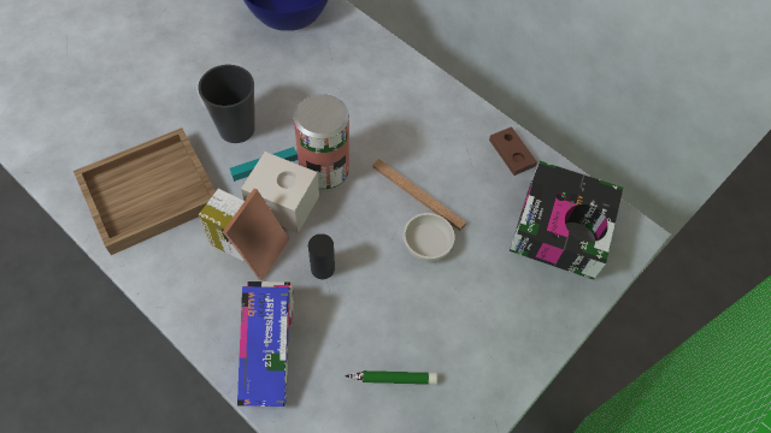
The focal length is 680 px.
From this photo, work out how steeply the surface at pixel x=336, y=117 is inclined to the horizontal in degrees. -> 0°
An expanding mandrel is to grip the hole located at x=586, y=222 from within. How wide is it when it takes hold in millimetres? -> 53 millimetres
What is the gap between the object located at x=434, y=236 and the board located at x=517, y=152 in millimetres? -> 128 millimetres
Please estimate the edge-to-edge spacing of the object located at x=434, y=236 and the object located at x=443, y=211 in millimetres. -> 11 millimetres
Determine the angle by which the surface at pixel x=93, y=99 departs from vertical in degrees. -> 90°
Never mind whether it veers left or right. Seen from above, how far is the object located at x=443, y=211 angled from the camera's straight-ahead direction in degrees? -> 55°
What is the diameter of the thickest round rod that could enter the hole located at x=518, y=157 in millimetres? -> 17 millimetres
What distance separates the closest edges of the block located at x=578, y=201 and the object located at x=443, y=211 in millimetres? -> 63 millimetres
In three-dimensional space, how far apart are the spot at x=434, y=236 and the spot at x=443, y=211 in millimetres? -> 39 millimetres
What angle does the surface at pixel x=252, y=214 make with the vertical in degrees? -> 20°
